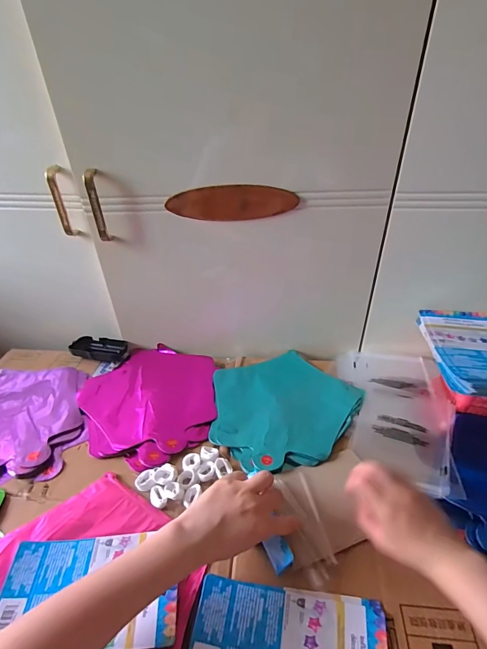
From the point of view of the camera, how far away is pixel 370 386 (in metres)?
0.619

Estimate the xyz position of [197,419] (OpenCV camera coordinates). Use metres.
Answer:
(-0.073, 0.152, 0.562)

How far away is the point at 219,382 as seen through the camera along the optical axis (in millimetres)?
633

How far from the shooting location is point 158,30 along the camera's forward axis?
57.8cm

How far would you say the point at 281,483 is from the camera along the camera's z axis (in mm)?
453

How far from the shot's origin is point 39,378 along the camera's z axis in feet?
2.170

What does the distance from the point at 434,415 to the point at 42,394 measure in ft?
2.114

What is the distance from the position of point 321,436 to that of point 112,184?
1.586 feet

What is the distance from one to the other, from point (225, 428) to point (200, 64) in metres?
0.570

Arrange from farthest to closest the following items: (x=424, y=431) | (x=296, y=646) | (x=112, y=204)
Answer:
(x=112, y=204) → (x=424, y=431) → (x=296, y=646)

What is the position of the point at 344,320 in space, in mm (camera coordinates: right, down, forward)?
(196, -3, 723)

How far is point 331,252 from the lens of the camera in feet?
2.342

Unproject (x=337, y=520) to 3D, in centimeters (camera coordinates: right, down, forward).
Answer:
(11.3, 23.8, 41.9)

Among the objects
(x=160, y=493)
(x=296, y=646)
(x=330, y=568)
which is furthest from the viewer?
(x=160, y=493)

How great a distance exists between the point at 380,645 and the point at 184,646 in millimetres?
188

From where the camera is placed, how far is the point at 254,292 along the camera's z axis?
28.50 inches

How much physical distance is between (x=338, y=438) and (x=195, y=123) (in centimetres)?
55.9

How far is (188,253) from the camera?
0.675 meters

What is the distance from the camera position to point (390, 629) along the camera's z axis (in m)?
0.330

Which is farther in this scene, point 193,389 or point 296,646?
point 193,389

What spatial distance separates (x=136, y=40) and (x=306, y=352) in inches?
21.70

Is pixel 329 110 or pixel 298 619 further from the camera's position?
pixel 329 110

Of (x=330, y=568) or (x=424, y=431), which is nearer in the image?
(x=330, y=568)
